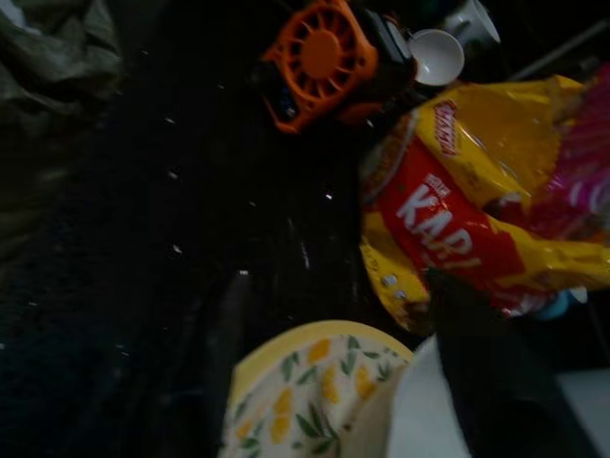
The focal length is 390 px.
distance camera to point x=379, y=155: 11.6in
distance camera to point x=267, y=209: 9.4in
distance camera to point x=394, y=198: 10.5in
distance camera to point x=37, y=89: 22.7in
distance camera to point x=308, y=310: 9.1in
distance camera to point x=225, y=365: 3.1in
